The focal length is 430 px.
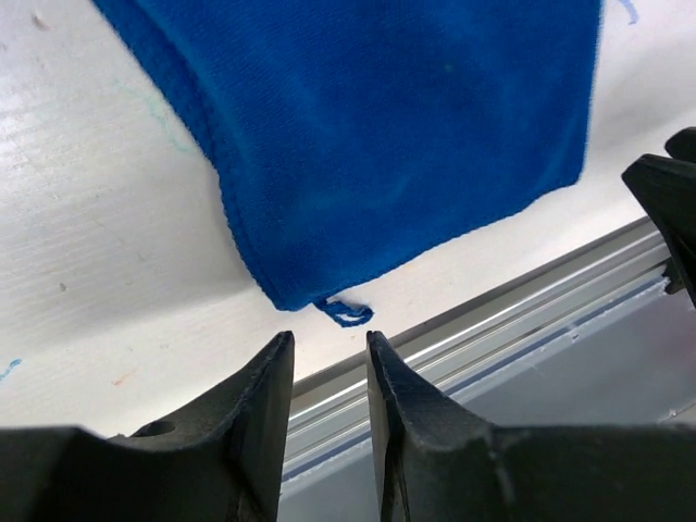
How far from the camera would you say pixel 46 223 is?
120 mm

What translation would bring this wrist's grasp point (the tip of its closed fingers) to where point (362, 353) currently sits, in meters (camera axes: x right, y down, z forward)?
(0.012, 0.024, 0.081)

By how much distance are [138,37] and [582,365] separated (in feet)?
1.296

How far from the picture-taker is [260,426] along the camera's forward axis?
84 mm

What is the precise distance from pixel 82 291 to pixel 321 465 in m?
0.202

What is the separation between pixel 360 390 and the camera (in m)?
0.246

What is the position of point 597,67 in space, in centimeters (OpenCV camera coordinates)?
(9.8, -8.0, 17.0)

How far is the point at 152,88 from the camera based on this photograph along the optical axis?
0.110 meters

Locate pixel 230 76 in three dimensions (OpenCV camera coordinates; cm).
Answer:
(-3.4, -5.0, 11.3)

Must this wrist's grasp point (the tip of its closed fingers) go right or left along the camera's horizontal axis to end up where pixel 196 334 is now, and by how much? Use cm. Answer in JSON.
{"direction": "left", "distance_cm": 5.6}

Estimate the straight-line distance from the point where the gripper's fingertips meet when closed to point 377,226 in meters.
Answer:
0.048

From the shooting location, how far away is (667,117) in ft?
0.688

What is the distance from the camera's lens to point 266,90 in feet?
0.390

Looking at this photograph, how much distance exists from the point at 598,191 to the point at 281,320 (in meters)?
0.179

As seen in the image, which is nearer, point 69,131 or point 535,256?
point 69,131

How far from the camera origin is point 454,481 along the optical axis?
0.042 m

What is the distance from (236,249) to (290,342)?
0.139 ft

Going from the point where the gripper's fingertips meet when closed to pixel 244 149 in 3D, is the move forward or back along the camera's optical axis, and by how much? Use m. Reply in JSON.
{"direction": "back", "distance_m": 0.021}

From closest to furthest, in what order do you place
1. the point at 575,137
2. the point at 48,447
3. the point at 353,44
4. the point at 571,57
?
the point at 48,447
the point at 353,44
the point at 571,57
the point at 575,137

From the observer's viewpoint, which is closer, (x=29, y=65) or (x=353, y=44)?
(x=29, y=65)

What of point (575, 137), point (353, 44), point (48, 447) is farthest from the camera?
point (575, 137)

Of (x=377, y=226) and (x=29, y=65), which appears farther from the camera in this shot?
(x=377, y=226)

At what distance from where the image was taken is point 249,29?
0.355 ft

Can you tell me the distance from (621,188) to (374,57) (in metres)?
0.178

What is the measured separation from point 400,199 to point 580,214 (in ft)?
0.408

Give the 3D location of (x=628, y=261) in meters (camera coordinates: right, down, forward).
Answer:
(0.187, -0.002, 0.288)

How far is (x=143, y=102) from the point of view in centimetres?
11.1
